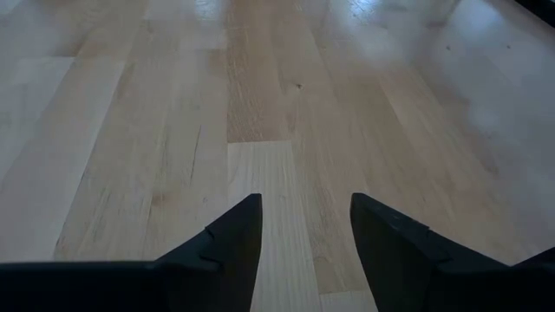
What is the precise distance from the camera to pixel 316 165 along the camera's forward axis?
7.35 inches

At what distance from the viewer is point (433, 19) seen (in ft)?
1.100

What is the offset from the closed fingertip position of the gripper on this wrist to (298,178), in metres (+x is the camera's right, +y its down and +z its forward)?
(0.002, -0.005, 0.069)

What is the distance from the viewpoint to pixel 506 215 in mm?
172

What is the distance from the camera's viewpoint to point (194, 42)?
269 mm

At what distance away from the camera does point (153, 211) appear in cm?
15.7

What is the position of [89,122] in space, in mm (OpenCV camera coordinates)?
(-133, -24, 196)

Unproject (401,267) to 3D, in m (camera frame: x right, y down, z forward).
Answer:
(0.031, 0.028, 0.070)

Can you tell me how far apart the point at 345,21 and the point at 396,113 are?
151 millimetres

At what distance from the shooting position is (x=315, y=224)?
0.525ft

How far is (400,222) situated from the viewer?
7.9 centimetres

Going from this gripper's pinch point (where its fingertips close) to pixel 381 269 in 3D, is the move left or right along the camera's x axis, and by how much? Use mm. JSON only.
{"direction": "right", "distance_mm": 19}

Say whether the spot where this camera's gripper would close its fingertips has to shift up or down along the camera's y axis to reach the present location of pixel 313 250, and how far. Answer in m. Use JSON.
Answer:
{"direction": "down", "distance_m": 0.031}

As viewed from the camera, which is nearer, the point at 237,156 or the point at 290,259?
the point at 290,259

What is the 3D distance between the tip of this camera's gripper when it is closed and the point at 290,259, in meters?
0.051

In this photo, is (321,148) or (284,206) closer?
(284,206)

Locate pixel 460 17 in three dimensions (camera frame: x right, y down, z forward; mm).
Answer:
(224, -172, 344)

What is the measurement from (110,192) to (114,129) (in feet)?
0.173

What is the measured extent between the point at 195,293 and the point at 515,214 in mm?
206

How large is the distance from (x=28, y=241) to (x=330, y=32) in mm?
297

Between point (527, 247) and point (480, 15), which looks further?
point (480, 15)

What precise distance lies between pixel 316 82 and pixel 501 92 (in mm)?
171

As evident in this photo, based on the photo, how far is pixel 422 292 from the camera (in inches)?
2.43

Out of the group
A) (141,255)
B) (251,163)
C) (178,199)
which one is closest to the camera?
(141,255)

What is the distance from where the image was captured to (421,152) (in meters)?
0.201

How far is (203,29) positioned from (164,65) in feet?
0.224

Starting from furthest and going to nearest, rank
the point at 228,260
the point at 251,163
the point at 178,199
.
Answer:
the point at 251,163 → the point at 178,199 → the point at 228,260
